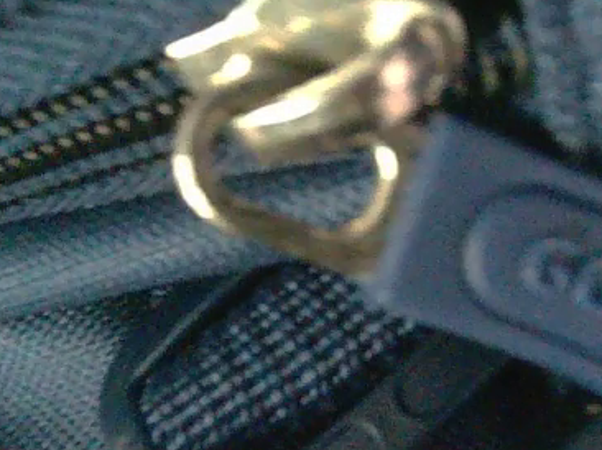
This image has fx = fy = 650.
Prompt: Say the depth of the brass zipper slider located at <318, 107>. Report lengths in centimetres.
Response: 4.6 cm

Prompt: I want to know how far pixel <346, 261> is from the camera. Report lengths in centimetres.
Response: 4.9 cm

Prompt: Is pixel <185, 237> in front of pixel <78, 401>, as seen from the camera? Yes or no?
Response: yes

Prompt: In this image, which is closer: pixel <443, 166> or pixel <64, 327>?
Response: pixel <443, 166>

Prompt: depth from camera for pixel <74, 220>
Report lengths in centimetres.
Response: 7.3 cm

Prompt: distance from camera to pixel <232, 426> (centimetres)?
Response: 6.3 cm

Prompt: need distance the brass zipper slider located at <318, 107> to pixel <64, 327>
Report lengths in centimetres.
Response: 6.1 cm

